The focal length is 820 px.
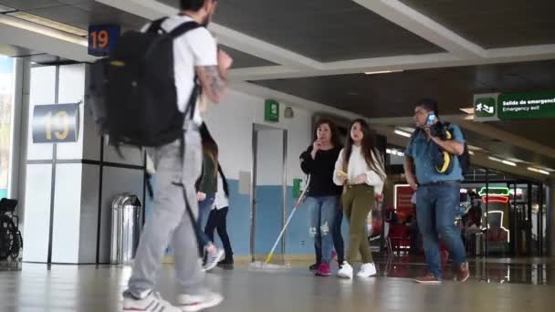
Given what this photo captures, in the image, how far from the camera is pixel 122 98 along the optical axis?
3318 mm

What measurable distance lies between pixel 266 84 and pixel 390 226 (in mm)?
8884

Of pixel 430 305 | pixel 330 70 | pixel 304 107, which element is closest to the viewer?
pixel 430 305

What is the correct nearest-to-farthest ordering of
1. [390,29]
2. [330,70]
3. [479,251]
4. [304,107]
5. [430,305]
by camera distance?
1. [430,305]
2. [390,29]
3. [330,70]
4. [304,107]
5. [479,251]

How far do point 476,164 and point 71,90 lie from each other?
2004 centimetres

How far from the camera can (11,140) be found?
14.3 m

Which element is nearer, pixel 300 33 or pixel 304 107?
pixel 300 33

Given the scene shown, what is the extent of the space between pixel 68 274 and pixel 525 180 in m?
29.4

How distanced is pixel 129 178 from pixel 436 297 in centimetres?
808

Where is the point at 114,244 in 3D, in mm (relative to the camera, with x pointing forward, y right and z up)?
(12141, -2416, -1306)

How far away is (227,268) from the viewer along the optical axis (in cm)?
1016

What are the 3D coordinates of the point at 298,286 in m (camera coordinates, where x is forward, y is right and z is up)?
(6.36, 0.17, -1.02)

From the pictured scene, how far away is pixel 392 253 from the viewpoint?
21.6m

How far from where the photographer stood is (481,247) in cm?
2825

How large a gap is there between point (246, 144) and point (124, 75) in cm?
1229

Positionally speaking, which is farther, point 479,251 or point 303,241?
point 479,251

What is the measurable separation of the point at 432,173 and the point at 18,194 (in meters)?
9.26

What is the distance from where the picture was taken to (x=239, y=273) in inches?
344

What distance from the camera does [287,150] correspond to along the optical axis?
17.1 metres

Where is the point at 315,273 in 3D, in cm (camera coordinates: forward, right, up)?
(879, 41, -126)

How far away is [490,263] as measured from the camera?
16.5 m

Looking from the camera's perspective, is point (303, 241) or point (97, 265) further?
point (303, 241)

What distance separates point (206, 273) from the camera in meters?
8.59
